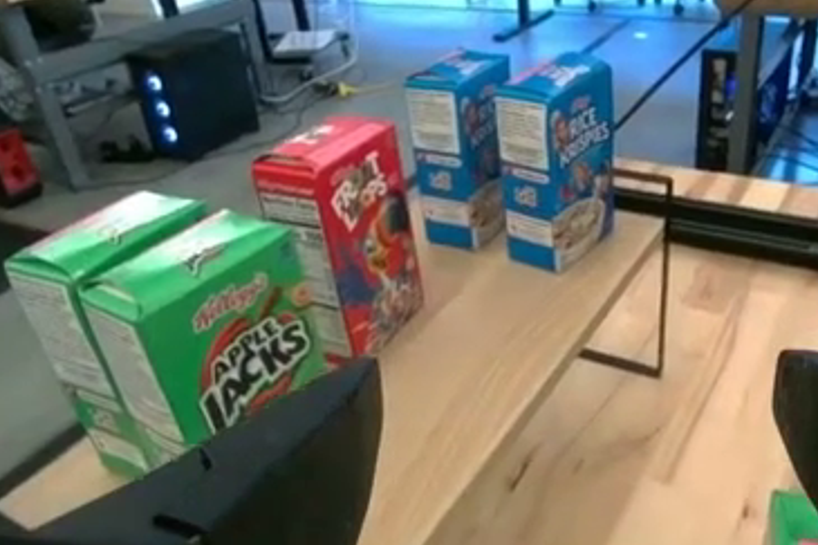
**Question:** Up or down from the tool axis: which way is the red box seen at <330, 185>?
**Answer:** down

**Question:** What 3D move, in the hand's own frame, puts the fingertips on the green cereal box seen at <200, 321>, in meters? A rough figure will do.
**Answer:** left 0.13 meters; down 0.06 meters; forward 0.15 meters

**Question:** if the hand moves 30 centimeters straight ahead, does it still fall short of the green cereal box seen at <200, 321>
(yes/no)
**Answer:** no

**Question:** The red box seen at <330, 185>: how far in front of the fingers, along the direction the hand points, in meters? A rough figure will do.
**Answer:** 0.25 meters

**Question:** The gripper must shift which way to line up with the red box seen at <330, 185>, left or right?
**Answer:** left

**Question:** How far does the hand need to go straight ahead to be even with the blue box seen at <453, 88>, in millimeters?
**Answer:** 365 millimeters

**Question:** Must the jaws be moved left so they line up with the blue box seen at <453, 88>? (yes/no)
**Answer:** yes

